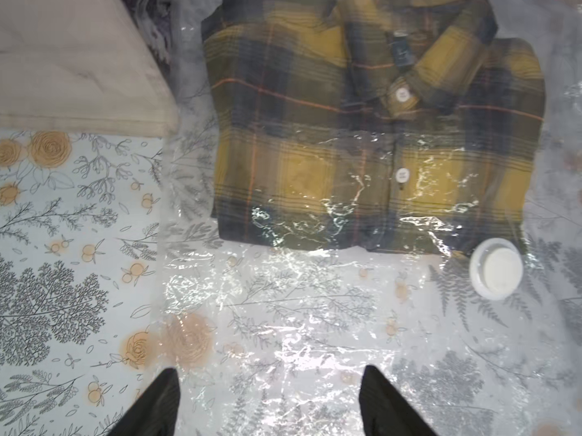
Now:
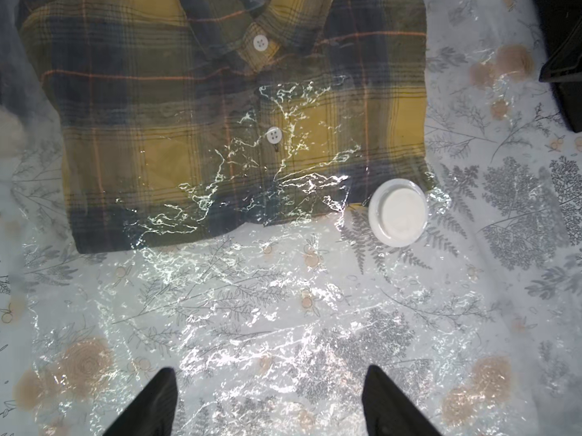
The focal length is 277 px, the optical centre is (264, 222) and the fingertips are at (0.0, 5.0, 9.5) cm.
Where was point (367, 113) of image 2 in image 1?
[487, 176]
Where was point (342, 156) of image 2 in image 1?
[460, 207]
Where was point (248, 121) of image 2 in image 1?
[387, 159]
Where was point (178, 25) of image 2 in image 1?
[338, 65]
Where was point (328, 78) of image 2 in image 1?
[461, 138]
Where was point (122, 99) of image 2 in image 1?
[282, 115]
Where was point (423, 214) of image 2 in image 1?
[520, 275]
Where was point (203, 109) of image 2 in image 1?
[348, 139]
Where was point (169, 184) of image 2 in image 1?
[314, 197]
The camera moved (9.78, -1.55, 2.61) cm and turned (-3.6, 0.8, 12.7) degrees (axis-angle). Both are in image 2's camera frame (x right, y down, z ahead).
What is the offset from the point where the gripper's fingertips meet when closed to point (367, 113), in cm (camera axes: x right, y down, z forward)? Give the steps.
Match in image 1: (487, 176)
Lens distortion: small
Without the rotation = (487, 176) rotated by (3.6, -0.8, -12.7) degrees = (467, 111)
Disparity in x = 467 - 367 = 100 px
Pixels from centre = 467 - 264 = 203 px
Depth = (focal length * move right - pixels from centre * move ahead) / disparity = (277 * 9.78 - 203 * 2.61) / 100 = (2709.06 - 529.83) / 100 = 2179.23 / 100 = 21.8 cm
Right of the camera ~ 8.1 cm
Down from the camera ~ -8.0 cm
From the fingertips = (right, down, depth) - fingertips = (8.1, -8.0, 21.8) - (0.0, 5.0, 9.5) = (8.1, -13.0, 12.3) cm
Would the fingertips close on that exact spot? no
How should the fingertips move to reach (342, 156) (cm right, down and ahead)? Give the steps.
Match in image 1: (460, 207)
Lens distortion: small
Without the rotation = (460, 207) rotated by (3.6, -0.8, -12.7) degrees = (446, 147)
Disparity in x = 446 - 342 = 104 px
Pixels from centre = 446 - 264 = 182 px
Depth = (focal length * move right - pixels from centre * move ahead) / disparity = (277 * 9.78 - 182 * 2.61) / 104 = (2709.06 - 475.02) / 104 = 2234.04 / 104 = 21.5 cm
Right of the camera ~ 6.0 cm
Down from the camera ~ -4.8 cm
From the fingertips = (right, down, depth) - fingertips = (6.0, -4.8, 21.5) - (0.0, 5.0, 9.5) = (6.0, -9.8, 12.0) cm
Would the fingertips close on that exact spot? no
